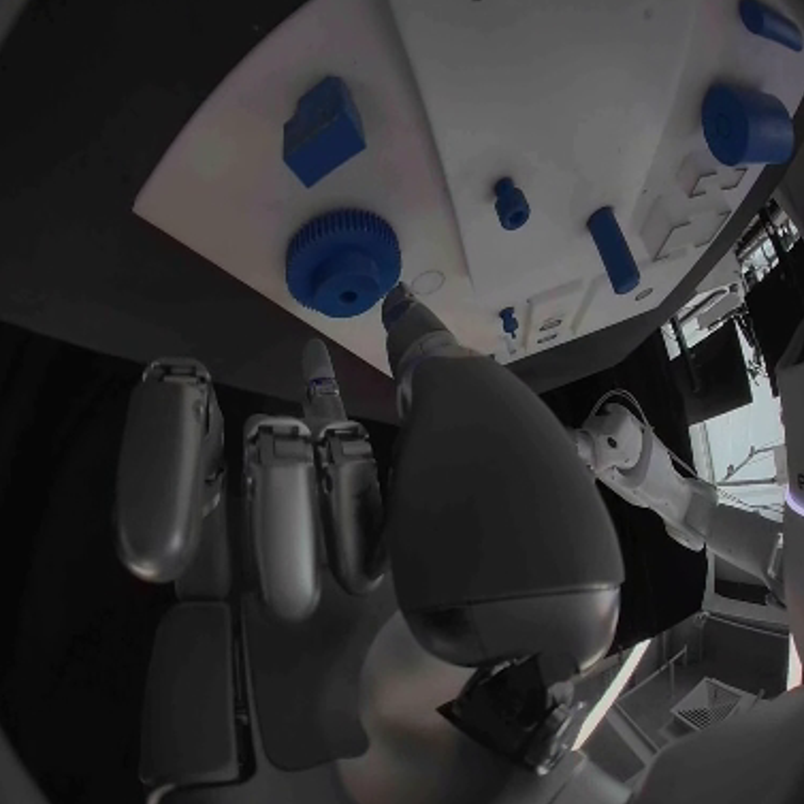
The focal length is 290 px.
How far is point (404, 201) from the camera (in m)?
0.123
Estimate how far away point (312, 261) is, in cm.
12.6
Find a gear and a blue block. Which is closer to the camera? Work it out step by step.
Gear: at (342, 265), depth ≈ 12.5 cm
Blue block: at (325, 133), depth ≈ 6.4 cm
Comparison: 6.4 < 12.5
Answer: blue block
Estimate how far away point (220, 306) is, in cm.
16.1
